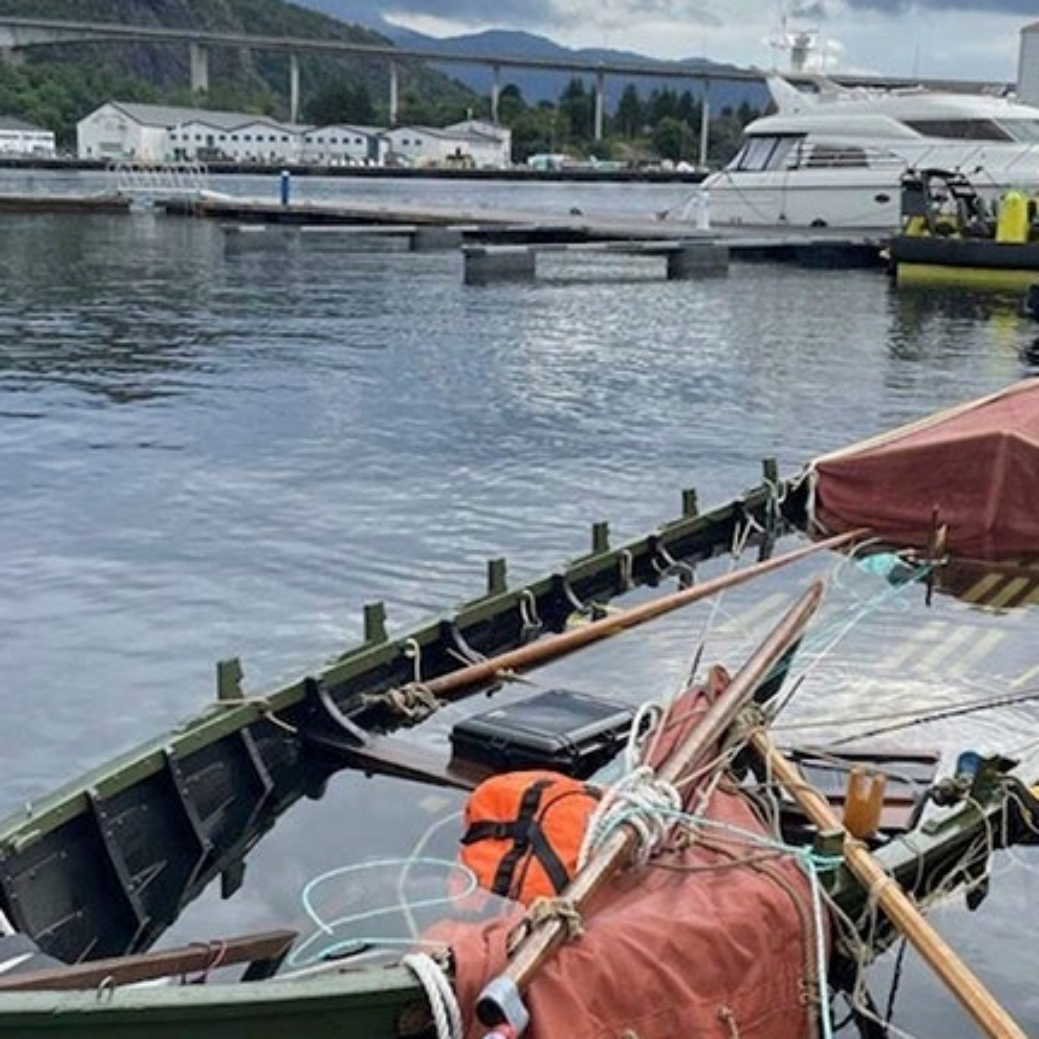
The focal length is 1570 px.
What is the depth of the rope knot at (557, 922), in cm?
752.0
